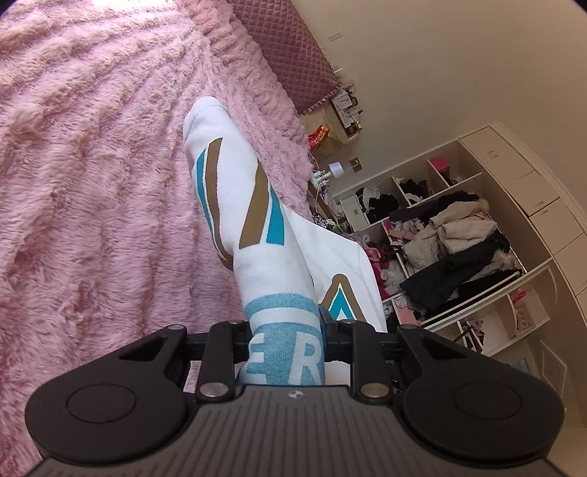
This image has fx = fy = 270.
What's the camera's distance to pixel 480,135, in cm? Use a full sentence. In camera coordinates, pixel 480,135 has a depth of 229.9 centimetres.
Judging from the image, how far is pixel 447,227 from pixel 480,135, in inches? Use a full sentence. Measured in 3D, the distance from pixel 447,227 to pixel 480,135 is 52.6 inches.
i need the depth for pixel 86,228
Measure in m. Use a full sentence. The range from the camera to pixel 86,228 is 0.192 metres.
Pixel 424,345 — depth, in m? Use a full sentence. In camera coordinates, pixel 424,345 has a depth of 0.082 metres.
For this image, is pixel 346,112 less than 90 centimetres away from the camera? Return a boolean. False
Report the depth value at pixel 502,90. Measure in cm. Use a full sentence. From where the picture was taken, pixel 502,90 is about 189.1 centimetres away.
